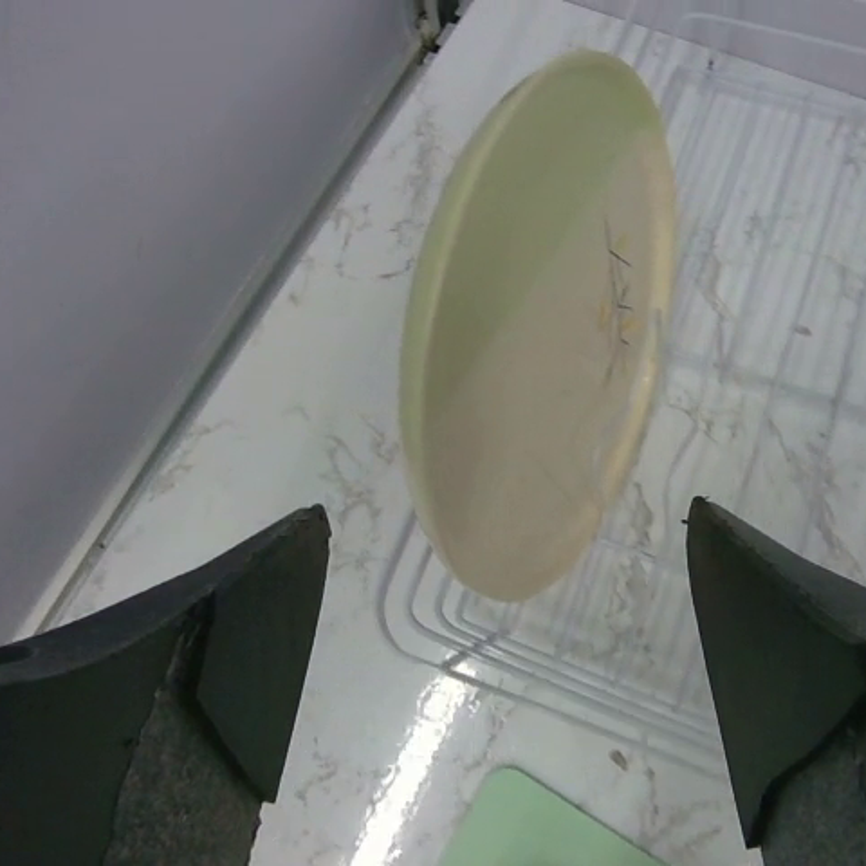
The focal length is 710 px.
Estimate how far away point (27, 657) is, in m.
0.074
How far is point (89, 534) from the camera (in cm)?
41.0
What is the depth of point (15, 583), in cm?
39.1
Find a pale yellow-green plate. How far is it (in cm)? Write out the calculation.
Pixel: (542, 293)
Opposite edges: (488, 593), (582, 53)
Apparent size = sqrt((582 - 488)**2 + (593 - 53)**2) = 548 px
Physical size ~ 18.6 cm
Depth = focal length * physical size / apparent size = 710 * 18.6 / 548 = 24.1 cm
